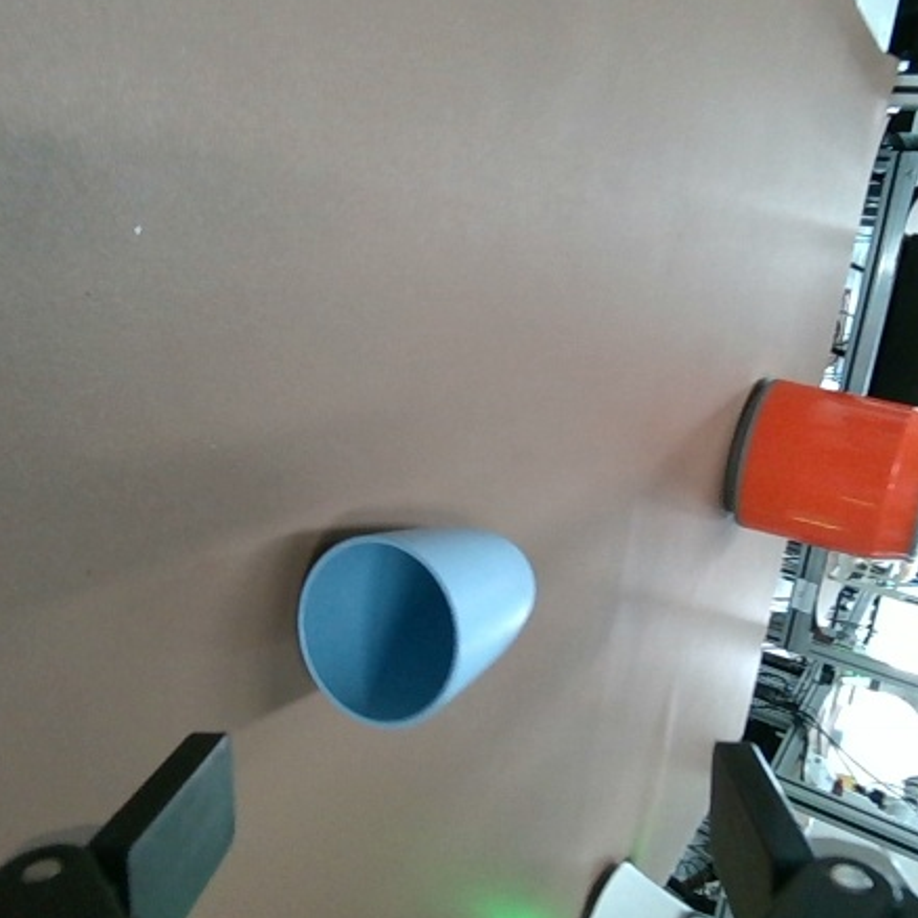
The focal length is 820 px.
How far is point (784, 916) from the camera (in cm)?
9.6
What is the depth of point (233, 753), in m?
0.325
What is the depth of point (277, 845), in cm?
36.3
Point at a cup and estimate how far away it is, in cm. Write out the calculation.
Location: (411, 623)
Edge pixels: (296, 627), (522, 627)
Apparent size = 522 - 296 = 226 px
Physical size ≈ 10.1 cm
Depth = focal length * physical size / apparent size = 820 * 10.1 / 226 = 36.6 cm
